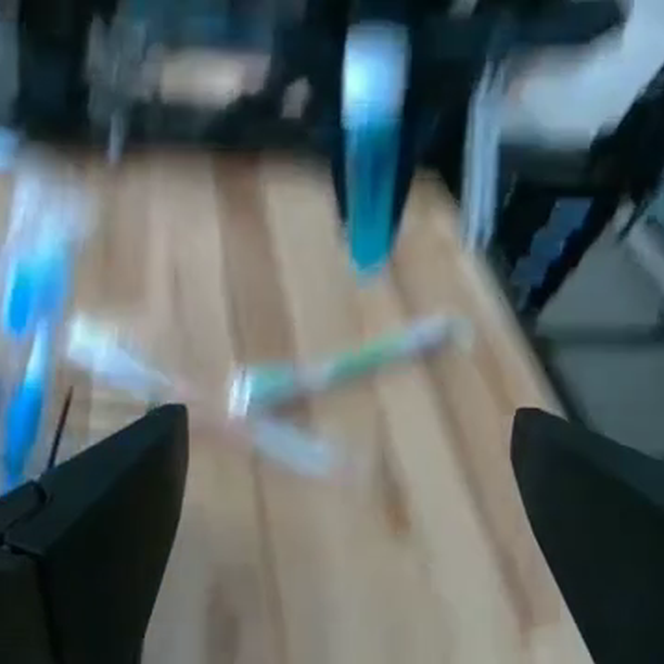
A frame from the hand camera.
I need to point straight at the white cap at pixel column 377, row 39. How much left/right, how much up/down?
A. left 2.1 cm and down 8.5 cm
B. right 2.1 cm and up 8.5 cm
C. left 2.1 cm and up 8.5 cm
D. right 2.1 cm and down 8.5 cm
B
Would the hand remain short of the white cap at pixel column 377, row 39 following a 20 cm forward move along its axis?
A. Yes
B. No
B
